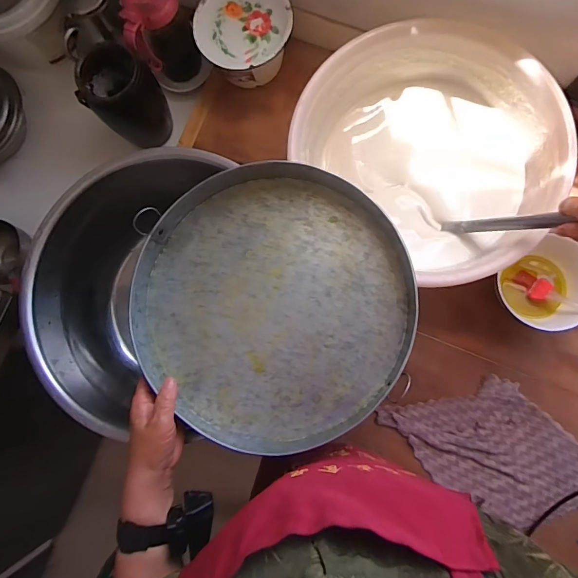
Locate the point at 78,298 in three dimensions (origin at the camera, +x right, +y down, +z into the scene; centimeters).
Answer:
(-31.3, 1.4, 57.8)

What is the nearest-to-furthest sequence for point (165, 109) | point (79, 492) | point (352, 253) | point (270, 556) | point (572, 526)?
point (270, 556) → point (352, 253) → point (572, 526) → point (165, 109) → point (79, 492)

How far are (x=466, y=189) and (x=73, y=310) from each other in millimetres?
594

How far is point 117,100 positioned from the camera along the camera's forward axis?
22.70 inches

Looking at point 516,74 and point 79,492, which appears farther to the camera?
point 79,492

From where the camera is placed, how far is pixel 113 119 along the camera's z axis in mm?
608

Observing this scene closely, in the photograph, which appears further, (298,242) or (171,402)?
(298,242)

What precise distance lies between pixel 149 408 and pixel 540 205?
52.9 cm

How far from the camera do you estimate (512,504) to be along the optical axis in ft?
1.797

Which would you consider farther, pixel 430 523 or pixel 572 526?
pixel 572 526

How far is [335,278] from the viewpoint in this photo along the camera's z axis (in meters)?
0.469

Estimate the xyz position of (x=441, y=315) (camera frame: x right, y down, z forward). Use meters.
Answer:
(0.224, 0.039, 0.573)

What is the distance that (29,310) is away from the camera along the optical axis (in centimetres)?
51.4

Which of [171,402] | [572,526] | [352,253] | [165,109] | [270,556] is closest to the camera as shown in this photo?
[270,556]

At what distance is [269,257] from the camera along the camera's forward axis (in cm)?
47.6

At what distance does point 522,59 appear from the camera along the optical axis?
1.639 ft

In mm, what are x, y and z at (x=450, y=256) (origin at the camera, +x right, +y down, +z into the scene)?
(218, -44, 528)

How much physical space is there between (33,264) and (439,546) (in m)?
0.552

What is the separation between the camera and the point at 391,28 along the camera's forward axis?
0.520 m

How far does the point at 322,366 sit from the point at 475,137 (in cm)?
39.4

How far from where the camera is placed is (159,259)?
0.497 m

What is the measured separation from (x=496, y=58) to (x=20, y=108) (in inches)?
30.69

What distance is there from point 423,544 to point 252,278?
1.054 feet
